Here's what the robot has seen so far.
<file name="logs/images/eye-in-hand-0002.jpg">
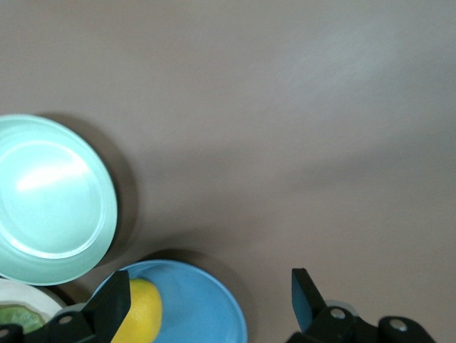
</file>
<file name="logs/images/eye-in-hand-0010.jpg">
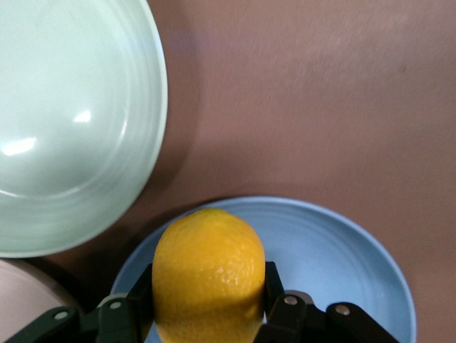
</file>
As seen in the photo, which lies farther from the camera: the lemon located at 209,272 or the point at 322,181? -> point at 322,181
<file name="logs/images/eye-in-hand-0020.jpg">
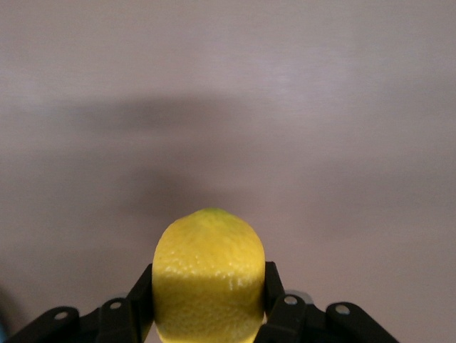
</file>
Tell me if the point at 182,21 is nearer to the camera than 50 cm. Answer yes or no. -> yes
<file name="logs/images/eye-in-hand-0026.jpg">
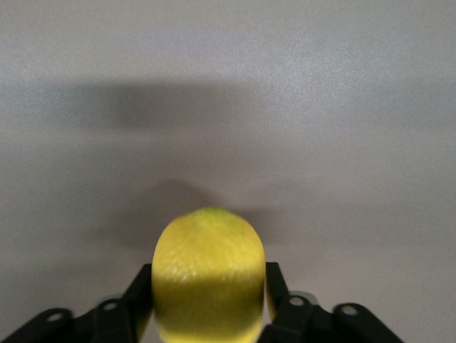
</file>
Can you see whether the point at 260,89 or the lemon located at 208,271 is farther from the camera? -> point at 260,89
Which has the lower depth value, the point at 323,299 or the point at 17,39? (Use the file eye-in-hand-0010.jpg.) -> point at 17,39
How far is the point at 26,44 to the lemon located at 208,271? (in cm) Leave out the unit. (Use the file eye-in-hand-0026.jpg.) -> 17.3
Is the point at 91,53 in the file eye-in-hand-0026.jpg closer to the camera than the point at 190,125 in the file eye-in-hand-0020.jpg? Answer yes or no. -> yes
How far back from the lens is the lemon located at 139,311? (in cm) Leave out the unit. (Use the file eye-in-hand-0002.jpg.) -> 29.4
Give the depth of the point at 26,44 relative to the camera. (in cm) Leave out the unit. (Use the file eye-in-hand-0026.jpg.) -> 16.7
